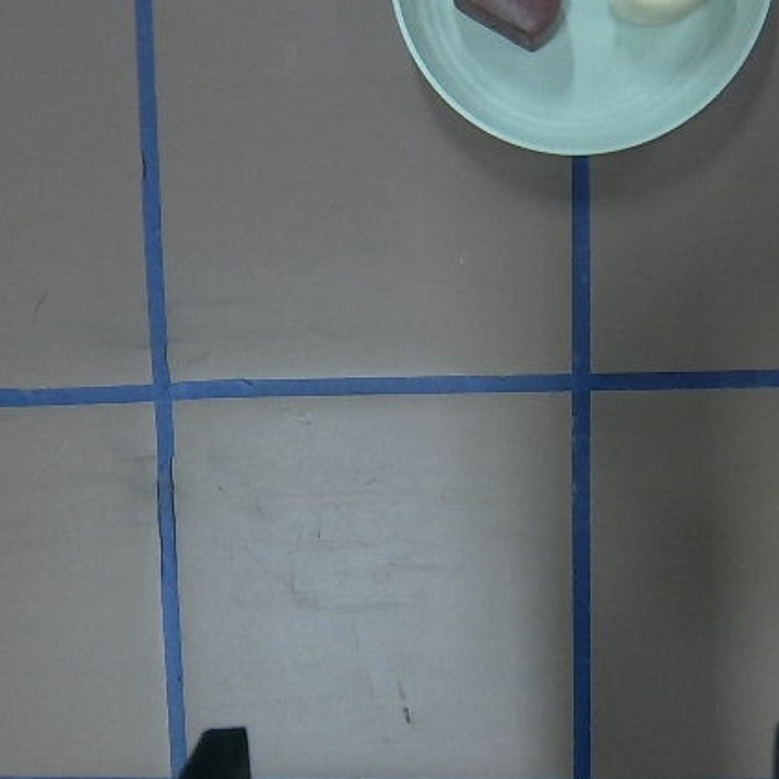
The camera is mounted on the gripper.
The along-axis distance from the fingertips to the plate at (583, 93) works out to 33 centimetres.
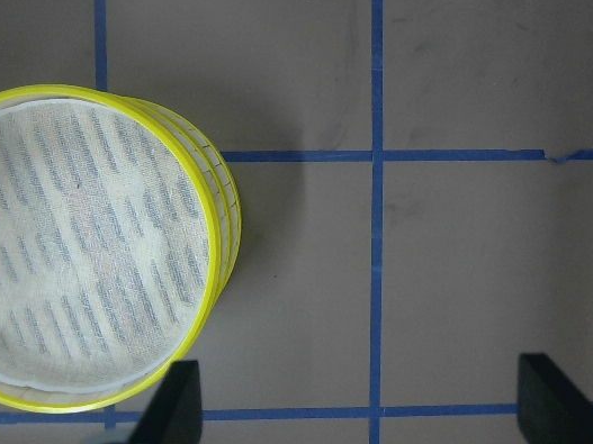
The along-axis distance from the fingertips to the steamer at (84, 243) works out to 22 centimetres.
